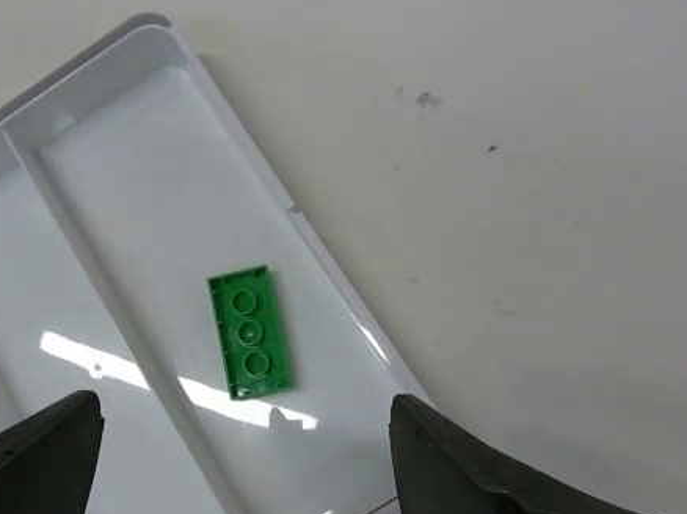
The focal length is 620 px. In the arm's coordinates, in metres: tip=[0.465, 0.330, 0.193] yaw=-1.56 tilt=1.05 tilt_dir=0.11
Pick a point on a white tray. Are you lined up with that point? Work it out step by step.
White tray: at (292, 210)
Spot straight below the gripper: (309, 422)
Offset right in the image ≈ -0.004 m
Offset up in the image ≈ 0.098 m
Image right, in the arm's axes = (cos(yaw), sin(yaw)) = (cos(-1.56), sin(-1.56)) = (0.011, -1.000)
Image up, in the arm's axes = (-sin(yaw), cos(yaw)) = (1.000, 0.011)
Move = offset right × image right + offset up × image up = -0.004 × (0.011, -1.000) + 0.098 × (1.000, 0.011) = (0.098, 0.005) m
New position = tip + move = (0.465, 0.330) + (0.098, 0.005) = (0.563, 0.335) m
Distance to move = √(0.098² + 0.005²) = 0.098 m
Lined up (within 0.02 m)? 0.098 ≥ 0.02, so no
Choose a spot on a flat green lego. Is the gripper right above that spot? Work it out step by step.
Flat green lego: at (253, 336)
Spot straight below the gripper: (309, 422)
Offset right in the image ≈ -0.028 m
Offset up in the image ≈ 0.043 m
Image right, in the arm's axes = (cos(yaw), sin(yaw)) = (cos(-1.56), sin(-1.56)) = (0.011, -1.000)
Image up, in the arm's axes = (-sin(yaw), cos(yaw)) = (1.000, 0.011)
Move = offset right × image right + offset up × image up = -0.028 × (0.011, -1.000) + 0.043 × (1.000, 0.011) = (0.043, 0.028) m
New position = tip + move = (0.465, 0.330) + (0.043, 0.028) = (0.508, 0.358) m
Distance to move = √(0.043² + 0.028²) = 0.051 m
Lined up (within 0.02 m)? 0.051 ≥ 0.02, so no
